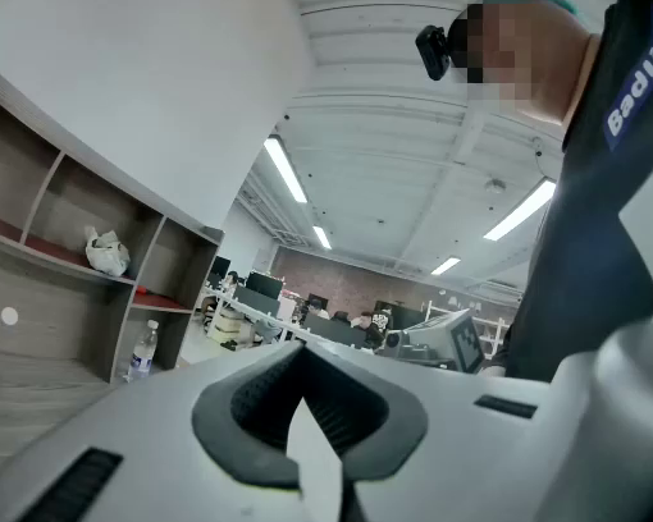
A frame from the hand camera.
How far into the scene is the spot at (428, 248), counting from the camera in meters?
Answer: 4.13 meters
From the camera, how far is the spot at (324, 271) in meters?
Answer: 5.37 meters
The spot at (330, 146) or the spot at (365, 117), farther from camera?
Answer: the spot at (330, 146)
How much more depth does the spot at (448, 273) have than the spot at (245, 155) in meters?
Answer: 4.23 meters
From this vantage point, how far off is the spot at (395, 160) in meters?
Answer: 2.10 meters
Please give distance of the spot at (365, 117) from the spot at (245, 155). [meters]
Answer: 1.45 meters
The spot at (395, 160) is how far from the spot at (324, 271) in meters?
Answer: 3.70 meters
